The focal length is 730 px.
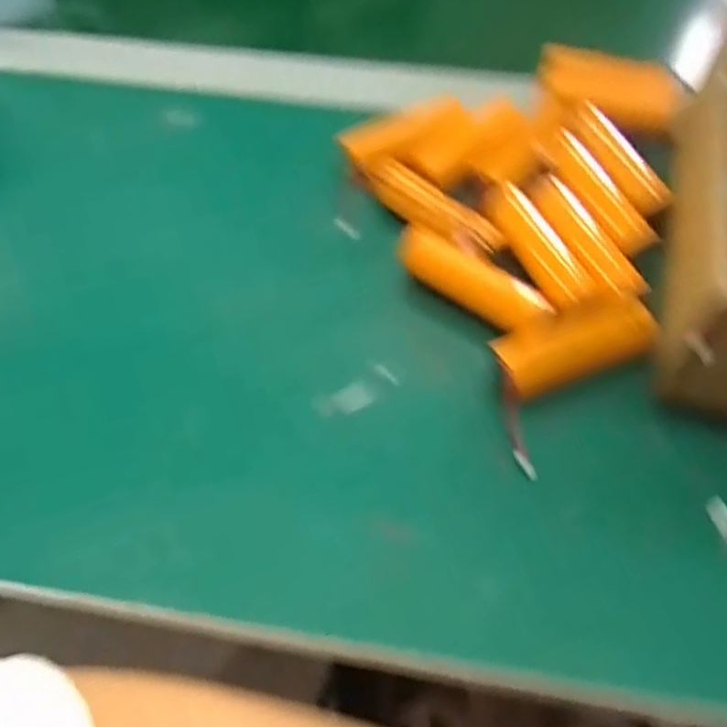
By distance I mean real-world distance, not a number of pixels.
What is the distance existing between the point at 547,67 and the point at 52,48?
314 millimetres

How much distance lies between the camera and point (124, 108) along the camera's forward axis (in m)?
0.427

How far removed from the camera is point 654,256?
0.344 meters

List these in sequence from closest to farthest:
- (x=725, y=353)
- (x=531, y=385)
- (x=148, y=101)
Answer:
(x=725, y=353) → (x=531, y=385) → (x=148, y=101)

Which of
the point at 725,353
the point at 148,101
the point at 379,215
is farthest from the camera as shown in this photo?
the point at 148,101

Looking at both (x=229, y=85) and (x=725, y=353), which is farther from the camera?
(x=229, y=85)

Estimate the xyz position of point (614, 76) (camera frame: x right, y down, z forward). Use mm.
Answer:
(137, -156, 397)

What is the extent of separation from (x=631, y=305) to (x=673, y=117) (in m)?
0.123

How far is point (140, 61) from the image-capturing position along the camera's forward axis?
1.524ft

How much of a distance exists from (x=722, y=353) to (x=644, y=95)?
0.180 metres

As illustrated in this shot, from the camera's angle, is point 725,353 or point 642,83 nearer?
point 725,353

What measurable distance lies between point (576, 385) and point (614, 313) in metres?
0.037

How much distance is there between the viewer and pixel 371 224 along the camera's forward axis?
368 mm

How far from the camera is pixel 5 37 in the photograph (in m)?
0.478

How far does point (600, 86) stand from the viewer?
0.399 meters

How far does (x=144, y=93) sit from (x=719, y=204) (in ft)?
1.056

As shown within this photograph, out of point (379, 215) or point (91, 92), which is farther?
point (91, 92)

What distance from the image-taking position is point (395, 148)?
15.10 inches

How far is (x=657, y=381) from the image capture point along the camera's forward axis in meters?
0.307

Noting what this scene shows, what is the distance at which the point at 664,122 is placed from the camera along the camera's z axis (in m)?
0.384

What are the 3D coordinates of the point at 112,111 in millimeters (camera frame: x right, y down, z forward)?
(-147, -147, 426)

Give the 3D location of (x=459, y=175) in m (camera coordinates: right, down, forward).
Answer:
(0.050, -0.098, 0.378)

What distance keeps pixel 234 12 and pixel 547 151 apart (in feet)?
1.658
